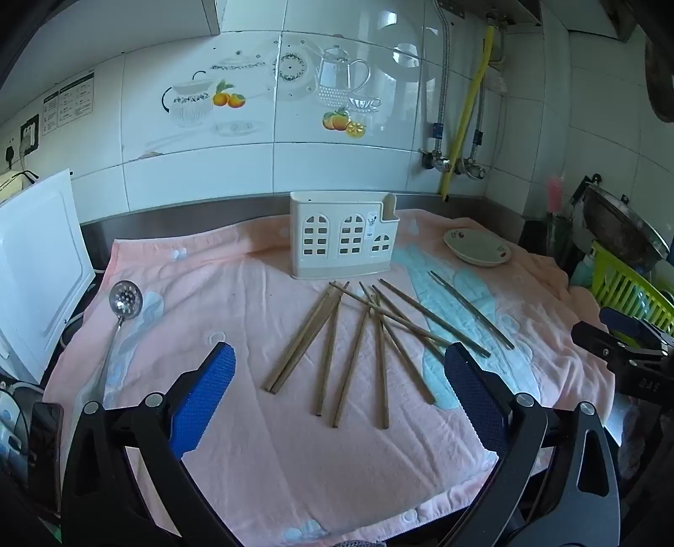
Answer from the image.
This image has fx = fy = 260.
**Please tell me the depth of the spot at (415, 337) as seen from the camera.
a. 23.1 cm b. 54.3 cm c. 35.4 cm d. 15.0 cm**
c

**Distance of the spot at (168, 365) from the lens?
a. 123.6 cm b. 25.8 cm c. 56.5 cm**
b

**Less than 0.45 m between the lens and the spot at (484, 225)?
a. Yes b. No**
b

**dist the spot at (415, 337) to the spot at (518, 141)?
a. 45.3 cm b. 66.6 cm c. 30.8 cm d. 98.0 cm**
b

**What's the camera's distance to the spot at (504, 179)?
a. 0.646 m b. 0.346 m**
a

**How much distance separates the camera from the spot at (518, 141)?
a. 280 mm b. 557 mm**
b

